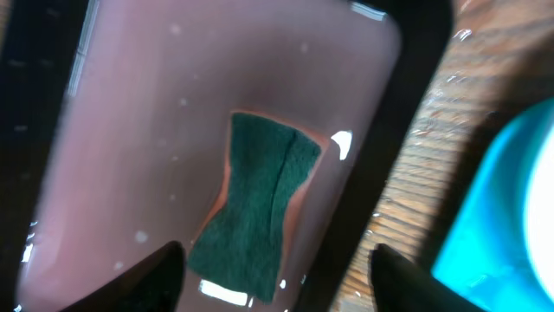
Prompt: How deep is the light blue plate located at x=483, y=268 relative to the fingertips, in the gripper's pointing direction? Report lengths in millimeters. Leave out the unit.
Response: 47

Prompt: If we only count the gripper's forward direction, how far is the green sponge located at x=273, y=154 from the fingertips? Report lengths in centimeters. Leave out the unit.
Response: 4.9

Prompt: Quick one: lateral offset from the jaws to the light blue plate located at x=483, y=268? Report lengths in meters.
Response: 0.121 right

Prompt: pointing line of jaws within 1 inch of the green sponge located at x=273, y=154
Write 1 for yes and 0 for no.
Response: 1

